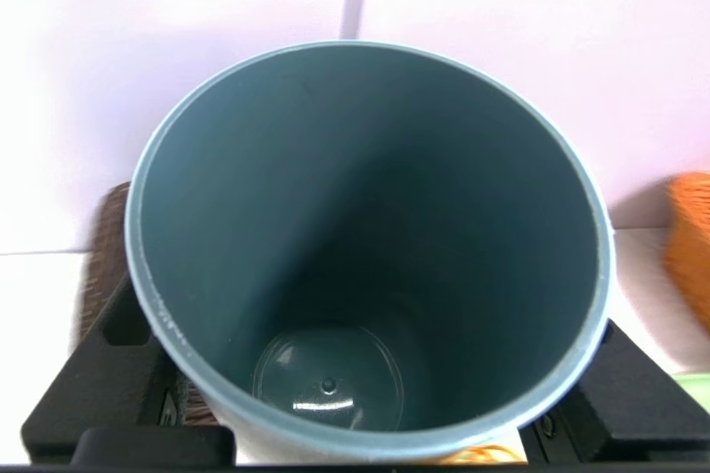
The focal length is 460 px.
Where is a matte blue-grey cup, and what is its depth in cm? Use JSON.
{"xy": [369, 236], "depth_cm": 14.6}
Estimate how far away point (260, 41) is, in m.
0.302
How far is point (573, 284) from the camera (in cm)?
8.0
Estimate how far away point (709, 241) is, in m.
0.393
